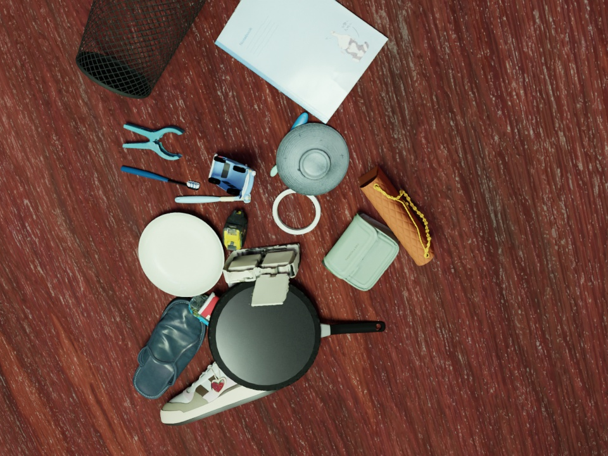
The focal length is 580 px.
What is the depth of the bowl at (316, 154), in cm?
105.9
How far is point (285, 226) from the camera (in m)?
1.121
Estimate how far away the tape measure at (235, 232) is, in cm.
113.8
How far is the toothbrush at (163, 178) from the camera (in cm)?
116.6
